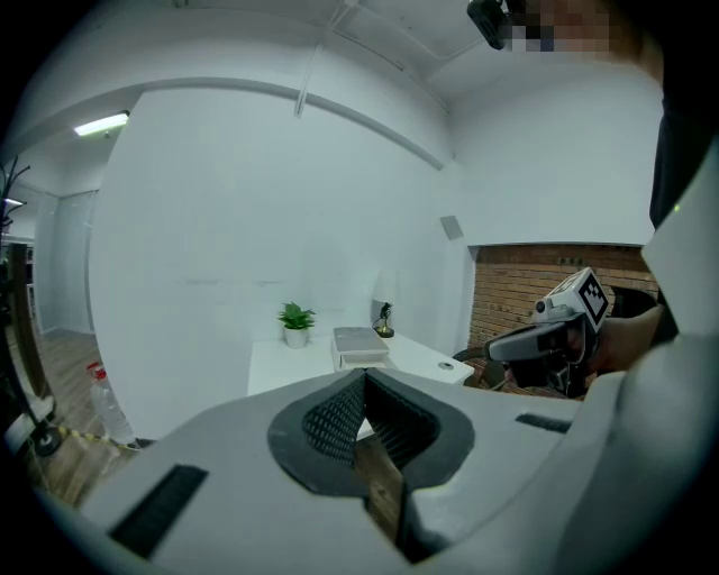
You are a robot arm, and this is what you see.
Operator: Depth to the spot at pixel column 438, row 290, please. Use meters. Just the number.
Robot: 1.387
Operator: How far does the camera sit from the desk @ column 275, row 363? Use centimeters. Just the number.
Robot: 57.5
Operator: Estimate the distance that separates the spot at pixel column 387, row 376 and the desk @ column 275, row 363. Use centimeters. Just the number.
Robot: 63.0
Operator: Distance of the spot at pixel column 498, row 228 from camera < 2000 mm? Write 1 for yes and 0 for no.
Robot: 1
